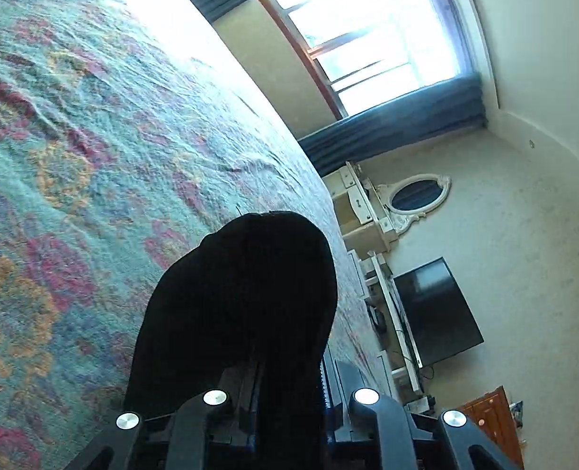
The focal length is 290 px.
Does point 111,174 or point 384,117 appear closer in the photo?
point 111,174

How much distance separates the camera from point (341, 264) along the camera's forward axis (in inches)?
48.37

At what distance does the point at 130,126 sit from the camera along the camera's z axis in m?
0.330

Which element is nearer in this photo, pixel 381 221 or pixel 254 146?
pixel 254 146

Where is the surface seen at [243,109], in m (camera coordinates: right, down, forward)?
(-0.157, -0.436, 0.927)

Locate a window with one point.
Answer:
(375, 33)

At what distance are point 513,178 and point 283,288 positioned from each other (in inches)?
138.29

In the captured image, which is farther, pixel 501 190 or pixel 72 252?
pixel 501 190

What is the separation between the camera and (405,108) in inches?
115.79

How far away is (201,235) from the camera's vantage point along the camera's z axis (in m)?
0.378

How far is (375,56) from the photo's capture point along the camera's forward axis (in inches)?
109.44

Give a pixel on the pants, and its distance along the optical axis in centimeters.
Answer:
[243,293], 10.3 centimeters

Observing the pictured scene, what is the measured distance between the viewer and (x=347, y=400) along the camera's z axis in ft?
0.241

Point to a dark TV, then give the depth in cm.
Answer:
[437, 312], 193.6 cm

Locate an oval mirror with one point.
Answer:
(413,194)

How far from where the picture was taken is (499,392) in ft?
3.901

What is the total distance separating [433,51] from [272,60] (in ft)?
6.307

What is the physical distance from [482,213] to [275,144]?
2.401m

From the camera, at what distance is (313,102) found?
3053mm

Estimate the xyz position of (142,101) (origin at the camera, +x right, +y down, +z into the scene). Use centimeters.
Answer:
(-22.6, -21.5, 37.9)

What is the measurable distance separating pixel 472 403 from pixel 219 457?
1869 millimetres
